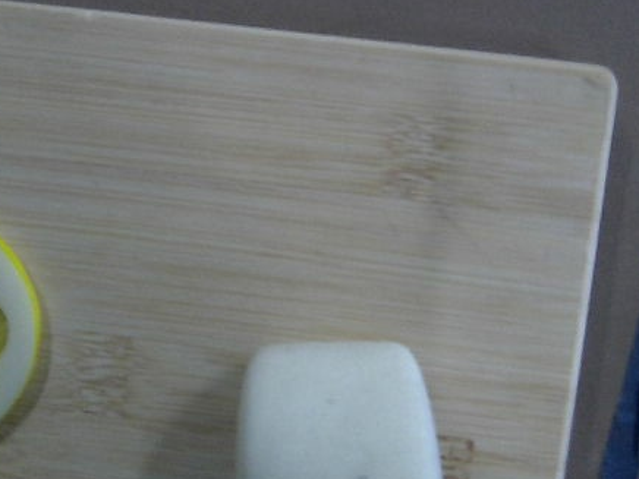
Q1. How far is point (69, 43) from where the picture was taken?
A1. Roughly 151 mm.

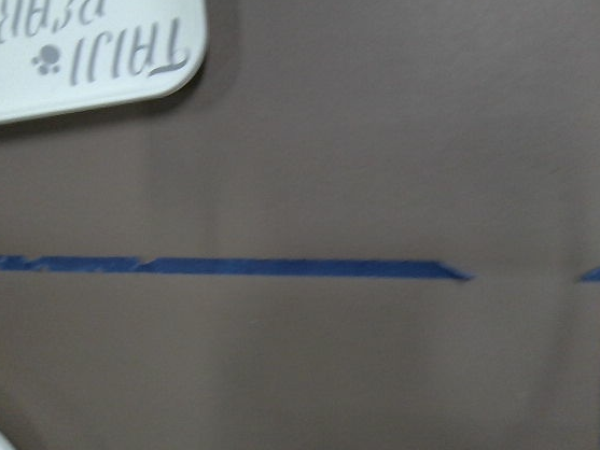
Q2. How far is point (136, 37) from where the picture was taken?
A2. Roughly 300 mm.

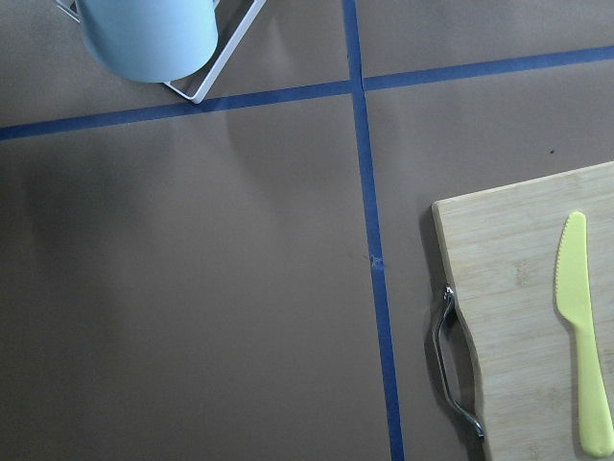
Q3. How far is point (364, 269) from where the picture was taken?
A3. Roughly 332 mm.

